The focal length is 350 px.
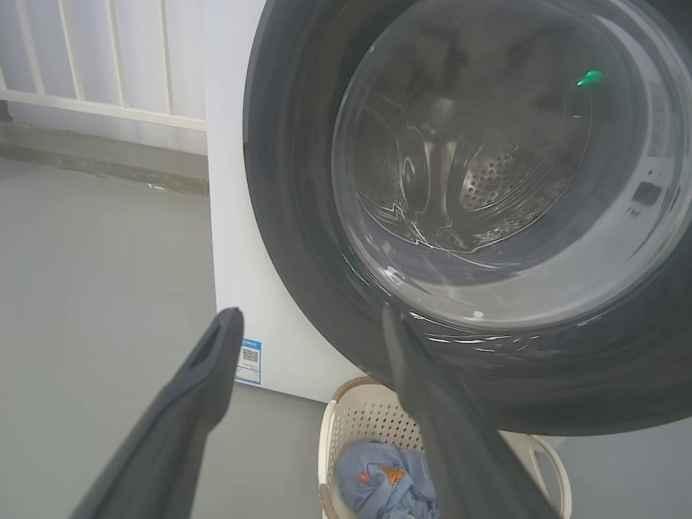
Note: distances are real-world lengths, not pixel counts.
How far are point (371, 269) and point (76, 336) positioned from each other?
0.607m

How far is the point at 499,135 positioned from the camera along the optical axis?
15.20 inches

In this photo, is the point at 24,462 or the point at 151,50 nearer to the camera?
the point at 24,462

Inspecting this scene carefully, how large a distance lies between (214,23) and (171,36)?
35.70 inches

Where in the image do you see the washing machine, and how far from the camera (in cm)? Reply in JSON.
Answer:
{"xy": [230, 217], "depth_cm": 43.3}

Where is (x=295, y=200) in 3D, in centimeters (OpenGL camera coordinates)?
(-5.5, 6.6, -38.9)

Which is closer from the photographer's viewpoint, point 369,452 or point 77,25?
point 369,452

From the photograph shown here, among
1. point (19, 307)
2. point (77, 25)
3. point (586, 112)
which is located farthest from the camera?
point (77, 25)

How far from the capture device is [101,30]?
3.288ft

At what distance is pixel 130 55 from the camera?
104.2cm

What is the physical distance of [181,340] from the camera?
2.246ft

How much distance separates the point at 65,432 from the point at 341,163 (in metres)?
0.568

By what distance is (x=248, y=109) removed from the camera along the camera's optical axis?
332 millimetres

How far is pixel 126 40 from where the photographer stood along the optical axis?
1016 mm

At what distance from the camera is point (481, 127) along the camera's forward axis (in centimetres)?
38.5

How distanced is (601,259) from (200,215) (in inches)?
40.89

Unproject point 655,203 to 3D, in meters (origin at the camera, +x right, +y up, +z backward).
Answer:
(0.312, 0.056, -0.366)

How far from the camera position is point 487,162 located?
0.405m

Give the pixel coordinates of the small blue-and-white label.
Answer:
(249, 360)
